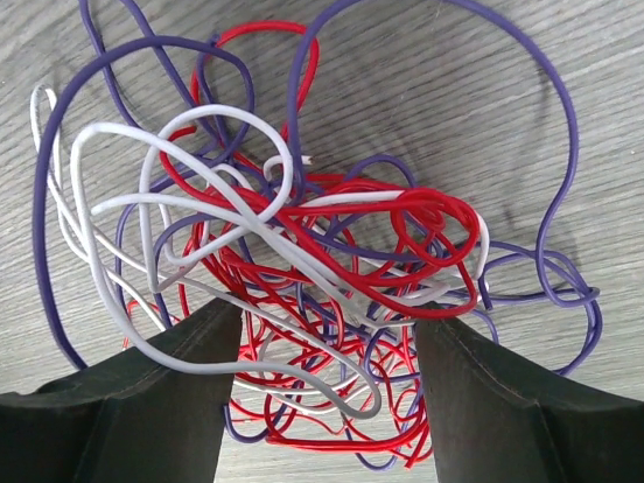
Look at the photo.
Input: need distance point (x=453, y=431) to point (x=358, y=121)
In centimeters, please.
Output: 8.0 centimeters.
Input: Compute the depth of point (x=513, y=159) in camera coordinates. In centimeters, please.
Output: 12.1 centimeters.
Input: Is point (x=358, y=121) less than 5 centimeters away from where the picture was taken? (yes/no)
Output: No.
